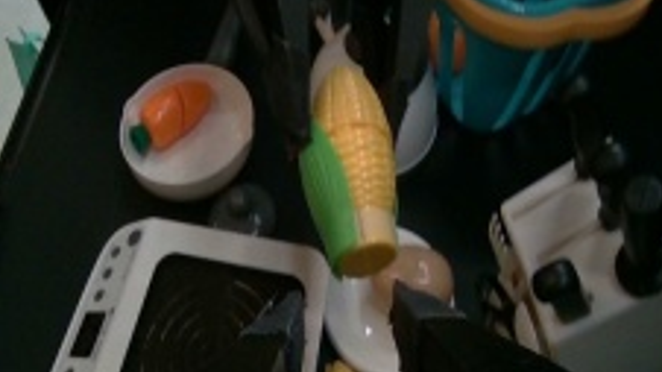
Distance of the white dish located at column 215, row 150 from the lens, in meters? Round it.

0.40 m.

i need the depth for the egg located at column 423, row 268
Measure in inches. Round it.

13 in.

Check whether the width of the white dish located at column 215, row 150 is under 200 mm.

Yes.

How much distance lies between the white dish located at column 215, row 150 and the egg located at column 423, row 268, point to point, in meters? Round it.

0.20 m.

